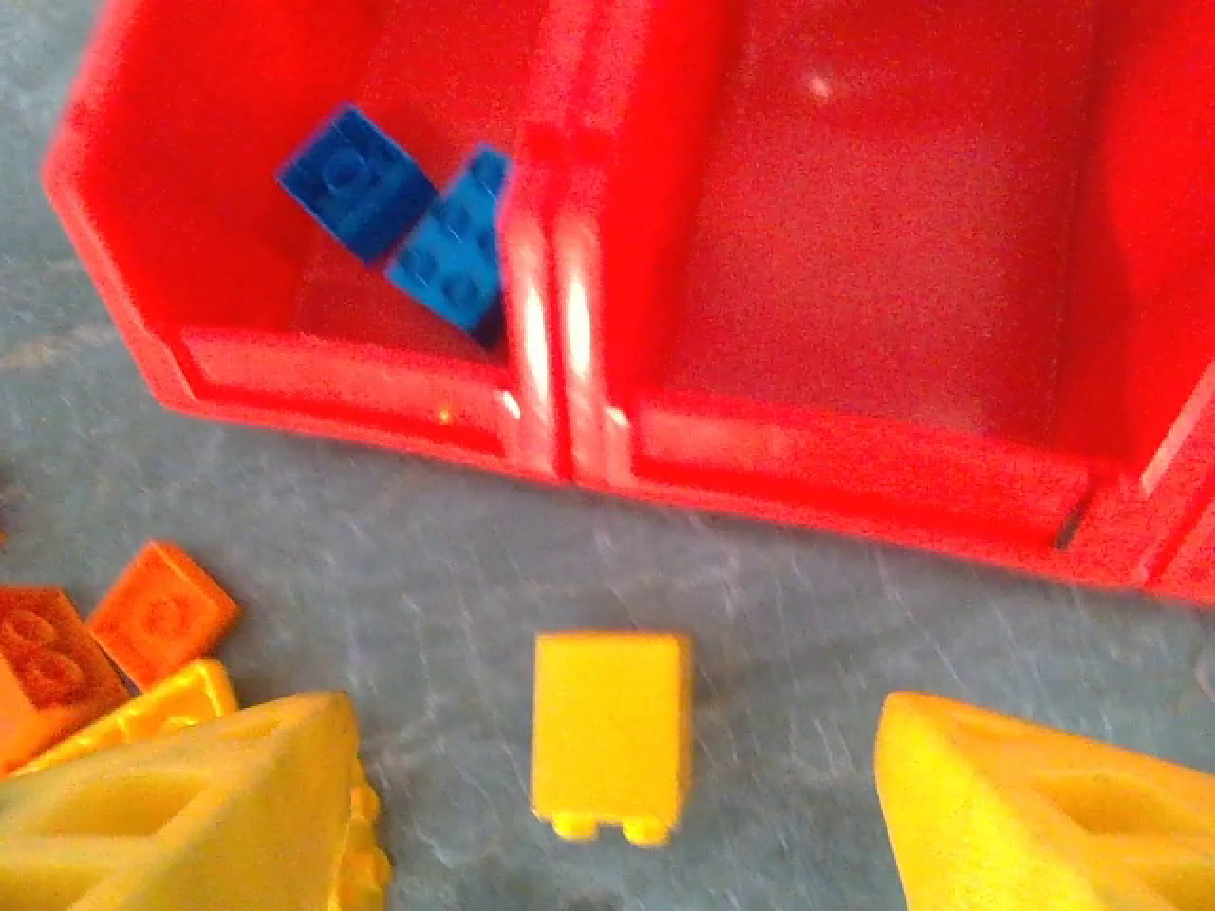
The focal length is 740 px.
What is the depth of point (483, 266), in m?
0.202
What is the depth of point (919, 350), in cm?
19.2
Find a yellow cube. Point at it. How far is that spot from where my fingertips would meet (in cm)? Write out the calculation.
Where the fingertips would meet: pixel (618, 728), depth ≈ 9.3 cm
Yellow cube: pixel (608, 731), depth ≈ 16.0 cm
Forward = object depth - fingertip depth = 16.0 - 9.3 = 6.7 cm
Right of the fingertips ≈ -0.2 cm
Down from the fingertips ≈ 2.6 cm
Straight-line distance = √(forward² + right² + down²) = √(6.7² + (-0.2)² + 2.6²) = 7.2 cm
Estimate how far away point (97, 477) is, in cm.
23.9
